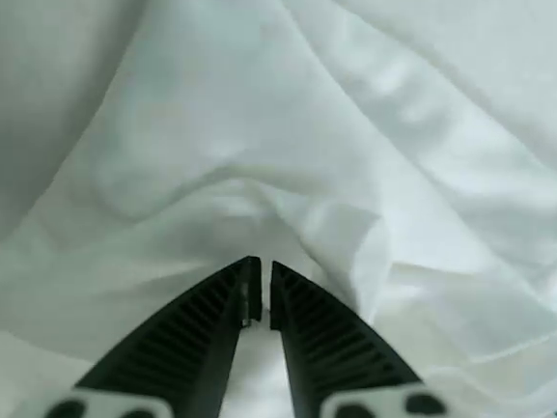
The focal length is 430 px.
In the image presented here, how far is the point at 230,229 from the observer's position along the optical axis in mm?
151

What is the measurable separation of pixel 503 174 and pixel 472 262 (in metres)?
0.03

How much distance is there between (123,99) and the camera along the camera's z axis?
139 mm

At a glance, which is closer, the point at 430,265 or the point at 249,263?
the point at 249,263

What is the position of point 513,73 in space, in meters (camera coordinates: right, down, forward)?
(0.068, -0.039, 0.126)

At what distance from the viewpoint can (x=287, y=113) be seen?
138 millimetres

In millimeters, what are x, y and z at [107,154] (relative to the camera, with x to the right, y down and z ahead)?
(-56, -18, 145)

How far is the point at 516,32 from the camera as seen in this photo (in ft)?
0.39

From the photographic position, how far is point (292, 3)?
0.12 meters

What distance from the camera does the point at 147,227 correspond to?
0.15 meters

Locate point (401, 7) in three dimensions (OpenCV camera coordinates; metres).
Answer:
(0.034, -0.055, 0.120)

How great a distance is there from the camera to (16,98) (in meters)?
0.14

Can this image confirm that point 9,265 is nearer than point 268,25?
No

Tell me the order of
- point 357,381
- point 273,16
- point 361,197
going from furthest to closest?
point 361,197 > point 273,16 > point 357,381

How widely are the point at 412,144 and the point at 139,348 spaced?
0.327 feet

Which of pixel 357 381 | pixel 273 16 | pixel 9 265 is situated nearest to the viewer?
pixel 357 381

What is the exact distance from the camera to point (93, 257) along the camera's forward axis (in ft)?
0.54

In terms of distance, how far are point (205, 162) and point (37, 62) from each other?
0.194ft

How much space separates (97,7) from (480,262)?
15.0 cm

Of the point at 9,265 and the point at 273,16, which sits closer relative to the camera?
the point at 273,16

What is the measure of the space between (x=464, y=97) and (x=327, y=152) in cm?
4.4

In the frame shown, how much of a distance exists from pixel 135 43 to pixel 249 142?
0.04 m

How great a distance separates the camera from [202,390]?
8.7cm
